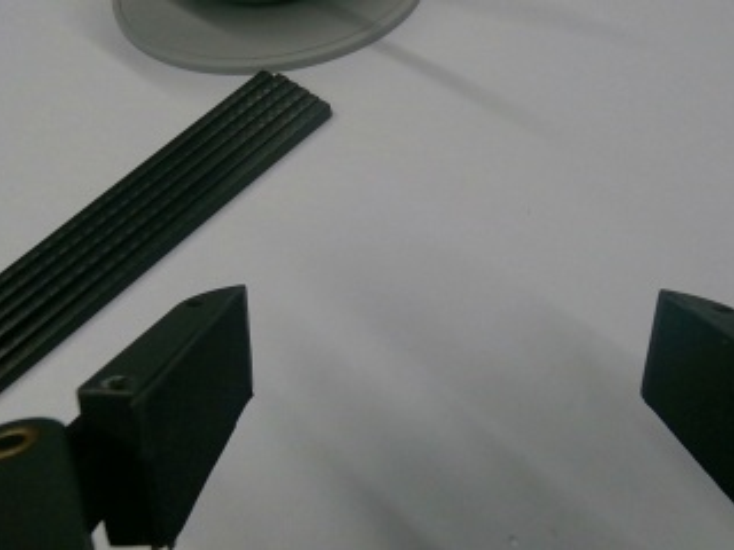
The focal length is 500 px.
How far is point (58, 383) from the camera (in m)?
0.14
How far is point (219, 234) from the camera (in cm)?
17.1
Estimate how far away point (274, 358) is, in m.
0.15
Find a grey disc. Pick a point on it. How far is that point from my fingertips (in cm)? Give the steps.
Where the fingertips would meet: pixel (437, 303), depth: about 11.2 cm
Grey disc: pixel (205, 35), depth: about 22.9 cm
Ahead = object depth - fingertip depth = 22.9 - 11.2 = 11.7 cm
Right of the fingertips: about -9.8 cm
Down from the fingertips: about -11.7 cm
Distance = sqrt(ahead^2 + right^2 + down^2) = sqrt(11.7^2 + (-9.8)^2 + (-11.7)^2) = 19.2 cm
